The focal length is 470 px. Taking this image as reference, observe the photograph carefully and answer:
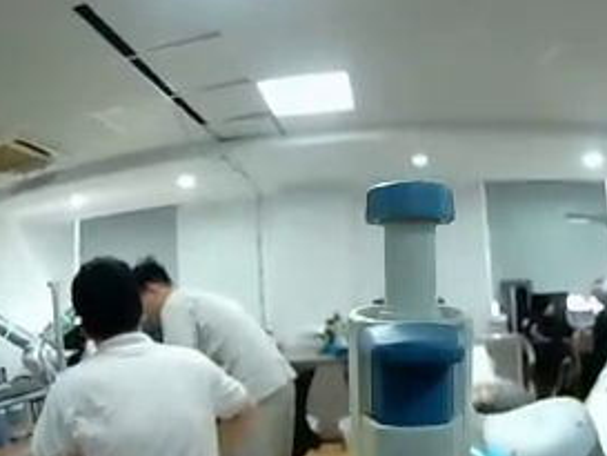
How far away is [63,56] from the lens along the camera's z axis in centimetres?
230.7

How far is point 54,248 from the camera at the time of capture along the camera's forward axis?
18.898 ft

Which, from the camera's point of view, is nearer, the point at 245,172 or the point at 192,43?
the point at 192,43

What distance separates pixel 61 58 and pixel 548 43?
9.167 feet

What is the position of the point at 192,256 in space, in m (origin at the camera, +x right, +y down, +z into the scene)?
(-1.366, 0.320, 5.676)

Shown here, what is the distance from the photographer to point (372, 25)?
2.373m

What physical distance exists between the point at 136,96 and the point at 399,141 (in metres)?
2.188

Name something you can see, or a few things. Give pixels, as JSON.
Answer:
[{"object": "pipette", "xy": [408, 414]}]

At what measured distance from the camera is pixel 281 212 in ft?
18.233

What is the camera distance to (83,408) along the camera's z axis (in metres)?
1.048

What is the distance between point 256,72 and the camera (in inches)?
113.31

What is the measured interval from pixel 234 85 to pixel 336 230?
8.822 ft

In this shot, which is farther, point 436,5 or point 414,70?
point 414,70

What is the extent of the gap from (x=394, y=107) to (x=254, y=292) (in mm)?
2834

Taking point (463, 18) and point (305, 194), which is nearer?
point (463, 18)

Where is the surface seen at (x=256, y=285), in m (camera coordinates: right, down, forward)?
(-0.549, 0.658, 5.464)

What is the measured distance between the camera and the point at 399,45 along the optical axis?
102.16 inches

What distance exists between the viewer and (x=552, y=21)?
7.056ft
